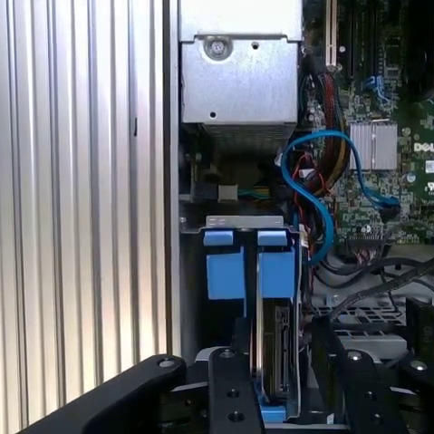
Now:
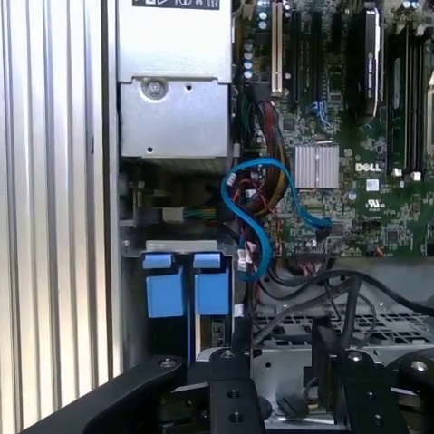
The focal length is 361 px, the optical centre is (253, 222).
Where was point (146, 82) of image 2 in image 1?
[209, 42]
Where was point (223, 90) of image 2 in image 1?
[292, 48]
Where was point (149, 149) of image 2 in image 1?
[212, 114]
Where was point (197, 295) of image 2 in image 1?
[261, 276]
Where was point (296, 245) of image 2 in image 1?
[349, 230]
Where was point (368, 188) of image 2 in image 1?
[427, 170]
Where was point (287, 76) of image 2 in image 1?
[342, 49]
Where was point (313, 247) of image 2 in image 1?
[367, 233]
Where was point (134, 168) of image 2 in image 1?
[192, 140]
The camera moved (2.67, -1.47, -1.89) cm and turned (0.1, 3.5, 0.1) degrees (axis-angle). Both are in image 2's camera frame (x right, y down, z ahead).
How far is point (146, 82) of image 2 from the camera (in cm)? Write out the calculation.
In image 1: (209, 42)
Lens distortion: small
Corrected for the turn = (209, 42) rotated by (-0.1, -3.5, -0.1) degrees = (186, 41)
Shift in y = 41 - 82 = -41 px
Pixels from centre = 41 - 222 = -181 px
Depth = (focal length × move down - pixels from centre × move ahead) / shift = (361 × (-1.47) - (-181) × (-1.89)) / (-41) = (-530.67 - 342.09) / (-41) = -872.76 / (-41) = 21.3 cm
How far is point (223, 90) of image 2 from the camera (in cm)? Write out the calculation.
In image 1: (292, 48)
Lens distortion: small
Corrected for the turn = (292, 48) rotated by (-0.1, -3.5, -0.1) degrees = (269, 50)
Shift in x = 269 - 223 = 46 px
Pixels from centre = 269 - 253 = 16 px
Depth = (focal length × move right - pixels from centre × move ahead) / shift = (361 × 2.67 - 16 × (-1.89)) / 46 = (963.87 - (-30.24)) / 46 = 994.11 / 46 = 21.6 cm
